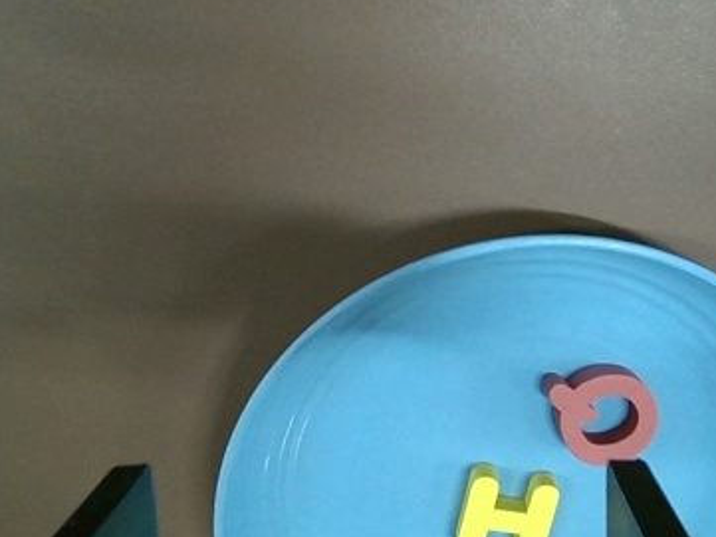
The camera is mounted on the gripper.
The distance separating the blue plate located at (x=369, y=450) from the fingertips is 88 millimetres.
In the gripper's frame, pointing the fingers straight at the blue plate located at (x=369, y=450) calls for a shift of 9 millimetres to the left and 33 millimetres down.
